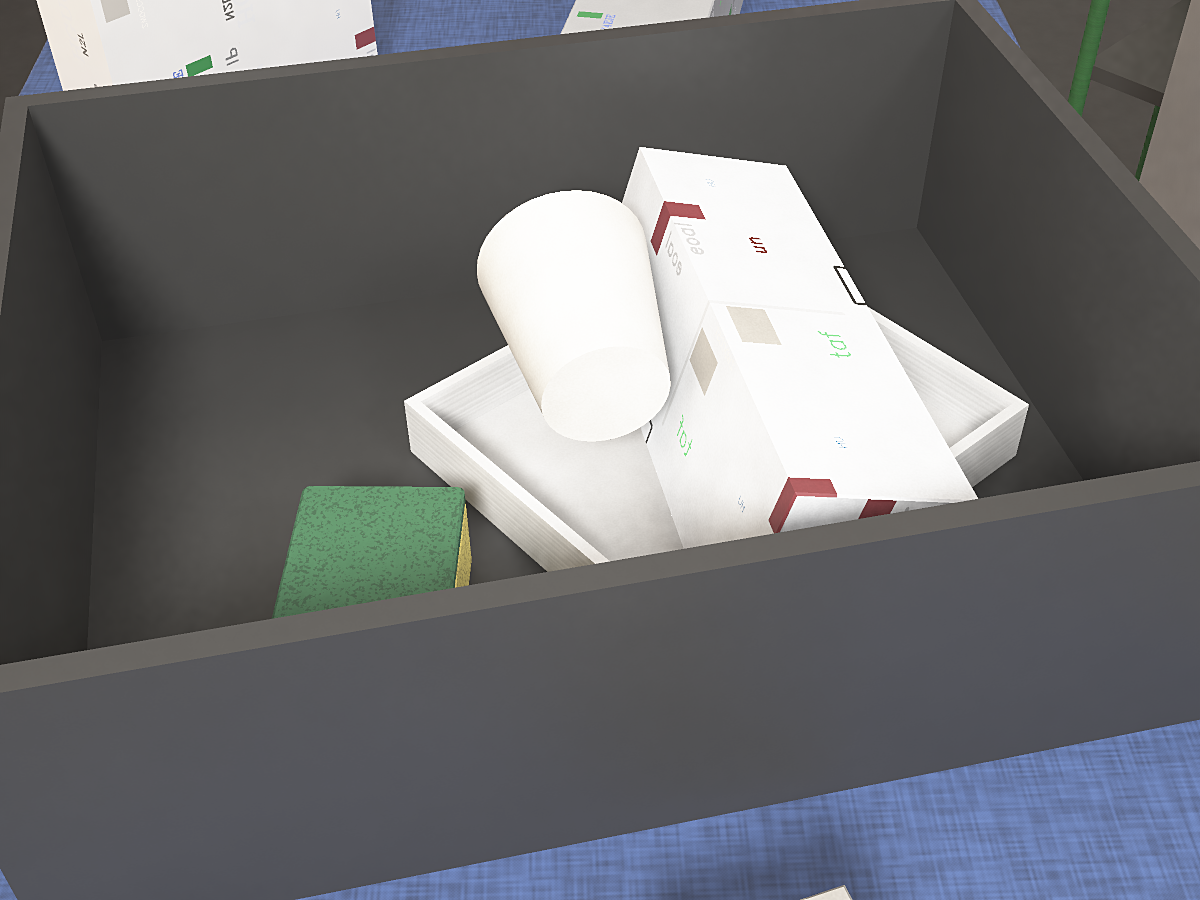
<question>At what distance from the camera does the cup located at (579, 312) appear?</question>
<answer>50.9 cm</answer>
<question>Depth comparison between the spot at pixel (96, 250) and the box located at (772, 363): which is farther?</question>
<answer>the spot at pixel (96, 250)</answer>
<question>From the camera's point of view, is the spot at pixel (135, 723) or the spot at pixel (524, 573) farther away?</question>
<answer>the spot at pixel (524, 573)</answer>
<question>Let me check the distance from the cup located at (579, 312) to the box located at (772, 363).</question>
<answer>7.0 cm</answer>
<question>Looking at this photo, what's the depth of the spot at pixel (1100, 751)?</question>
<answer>48.4 cm</answer>
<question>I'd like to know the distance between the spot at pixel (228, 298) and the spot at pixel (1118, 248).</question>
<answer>37.1 cm</answer>
